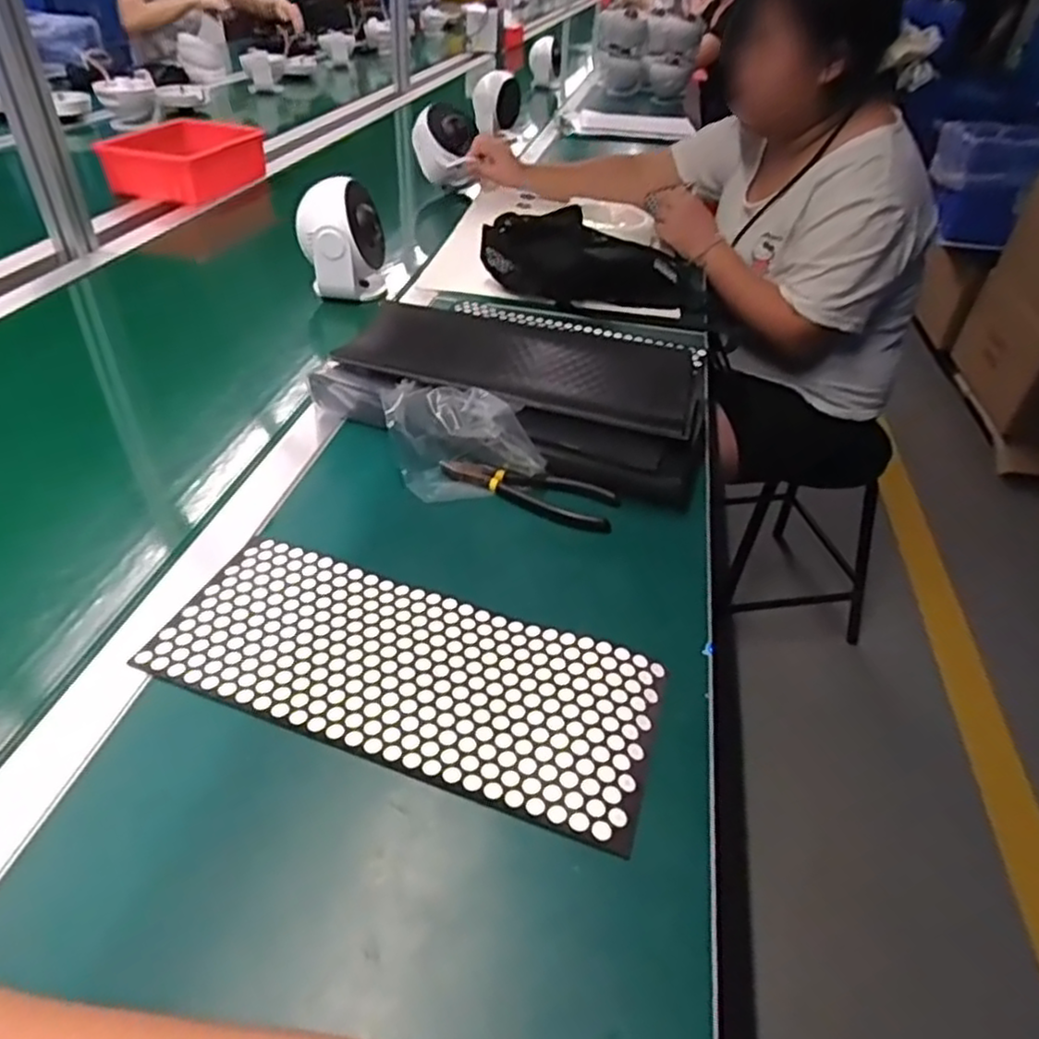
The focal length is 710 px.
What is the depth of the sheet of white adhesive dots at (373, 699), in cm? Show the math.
Edge pixels: (198, 594), (647, 762)
Physical size across the line of sight ≈ 30.9 cm
Size in the image = √((647 - 198)² + (762 - 594)²) = 479 px
Depth = focal length × physical size / size in the image = 710 × 30.9 / 479 = 45.8 cm
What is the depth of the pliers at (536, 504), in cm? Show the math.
Edge pixels: (440, 466), (615, 503)
Physical size across the line of sight ≈ 15.2 cm
Size in the image = √((615 - 440)² + (503 - 466)²) = 179 px
Depth = focal length × physical size / size in the image = 710 × 15.2 / 179 = 60.3 cm
